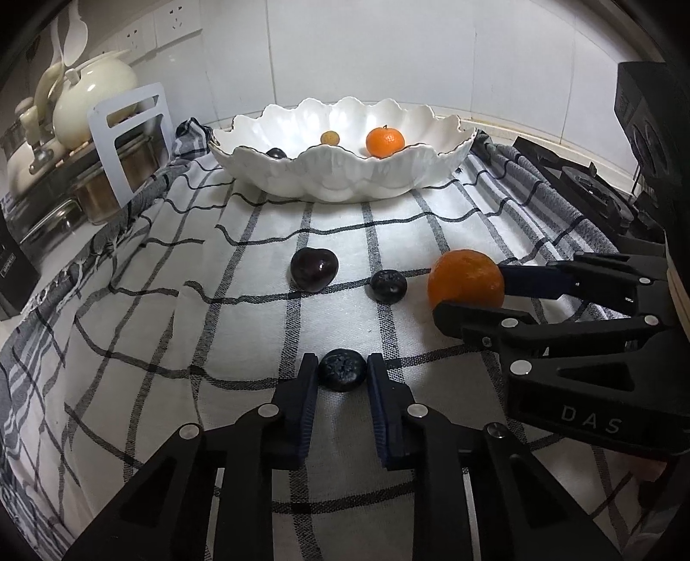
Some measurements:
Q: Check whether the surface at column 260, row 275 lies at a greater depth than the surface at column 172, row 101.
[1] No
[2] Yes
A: 1
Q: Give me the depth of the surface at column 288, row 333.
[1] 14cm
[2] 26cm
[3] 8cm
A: 1
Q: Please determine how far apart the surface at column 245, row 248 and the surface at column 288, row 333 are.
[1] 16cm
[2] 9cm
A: 2
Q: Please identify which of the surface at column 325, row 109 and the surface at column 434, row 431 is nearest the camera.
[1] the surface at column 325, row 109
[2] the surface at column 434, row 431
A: 2
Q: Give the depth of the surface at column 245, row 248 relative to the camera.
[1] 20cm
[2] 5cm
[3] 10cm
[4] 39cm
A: 1
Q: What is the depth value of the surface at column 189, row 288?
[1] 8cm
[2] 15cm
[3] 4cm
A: 2
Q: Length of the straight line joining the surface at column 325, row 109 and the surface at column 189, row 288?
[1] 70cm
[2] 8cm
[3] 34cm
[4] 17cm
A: 3
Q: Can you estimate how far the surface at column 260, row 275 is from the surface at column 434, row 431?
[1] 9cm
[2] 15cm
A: 2
